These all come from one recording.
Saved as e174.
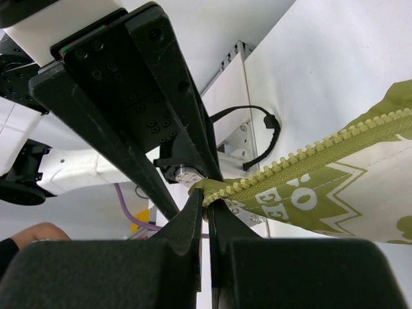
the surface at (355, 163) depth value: 4.7 inches
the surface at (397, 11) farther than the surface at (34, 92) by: 6.7 inches
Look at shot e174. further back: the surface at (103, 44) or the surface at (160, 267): the surface at (103, 44)
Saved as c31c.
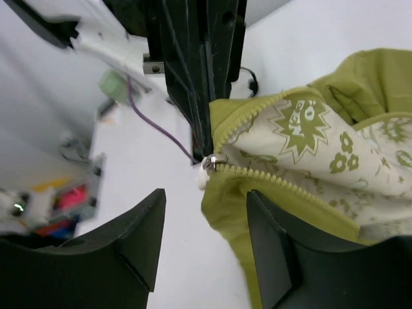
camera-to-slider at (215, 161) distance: 5.8 inches
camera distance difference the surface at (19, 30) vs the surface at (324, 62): 11.0 inches
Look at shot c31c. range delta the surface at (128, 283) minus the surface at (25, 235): -33.0 inches
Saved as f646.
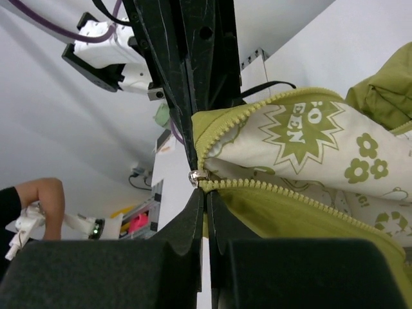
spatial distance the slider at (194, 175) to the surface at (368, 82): 12.7 inches
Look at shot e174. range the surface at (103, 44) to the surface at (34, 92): 1.7 inches
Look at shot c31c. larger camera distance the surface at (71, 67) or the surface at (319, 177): the surface at (71, 67)
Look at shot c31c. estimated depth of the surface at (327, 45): 21.0 inches
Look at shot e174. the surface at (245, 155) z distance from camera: 18.8 inches
